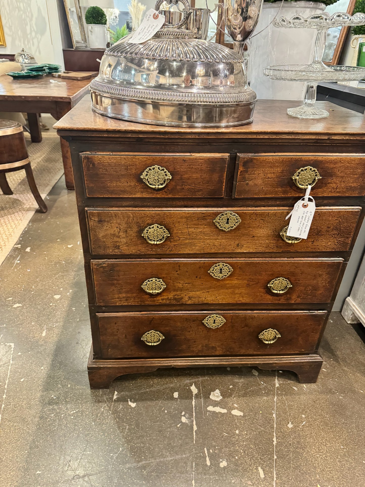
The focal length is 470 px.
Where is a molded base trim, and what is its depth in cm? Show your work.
Location: (142, 366)
Endpoints: (87, 368), (321, 362)
Size in the image = √((321 - 87)² + (368 - 362)²) = 234 px
Real size ≈ 83.8 cm
Distance = focal length × real size / size in the image = 470 × 83.8 / 234 = 168.3 cm
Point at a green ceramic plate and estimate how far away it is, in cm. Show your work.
Location: (24, 75)
Endpoints: (6, 73), (43, 75)
Size in the image = √((43 - 6)² + (75 - 73)²) = 37 px
Real size ≈ 26.9 cm
Distance = focal length × real size / size in the image = 470 × 26.9 / 37 = 341.7 cm
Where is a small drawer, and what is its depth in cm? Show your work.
Location: (213, 282)
Endpoints: (95, 282), (336, 280)
Size in the image = √((336 - 95)² + (282 - 280)²) = 241 px
Real size ≈ 78.2 cm
Distance = focal length × real size / size in the image = 470 × 78.2 / 241 = 152.5 cm
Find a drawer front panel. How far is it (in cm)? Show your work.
Location: (213, 237)
Endpoints: (90, 232), (353, 230)
Size in the image = √((353 - 90)² + (232 - 230)²) = 263 px
Real size ≈ 80.2 cm
Distance = focal length × real size / size in the image = 470 × 80.2 / 263 = 143.3 cm
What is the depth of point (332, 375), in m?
1.774
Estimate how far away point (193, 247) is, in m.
1.445
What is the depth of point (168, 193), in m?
1.354
